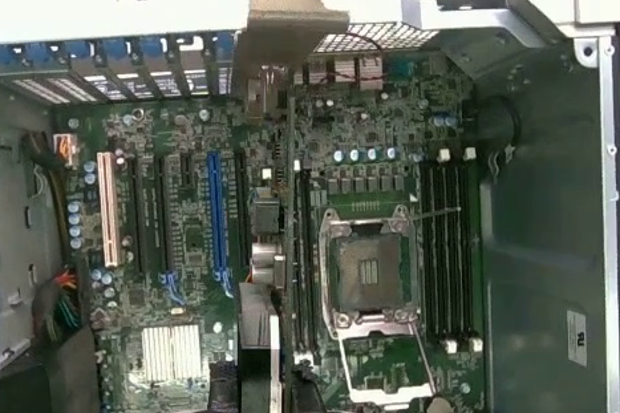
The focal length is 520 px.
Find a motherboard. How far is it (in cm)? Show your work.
Pixel: (178, 185)
Opposite edges: (75, 265), (477, 240)
Size in the image = √((477 − 75)² + (265 − 240)²) = 403 px
True size ≈ 31.2 cm
Distance from the camera = focal length × true size ÷ size in the image = 520 × 31.2 ÷ 403 = 40.3 cm
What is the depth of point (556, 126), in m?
0.30
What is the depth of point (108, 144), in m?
0.40
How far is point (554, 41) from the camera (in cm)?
26.9
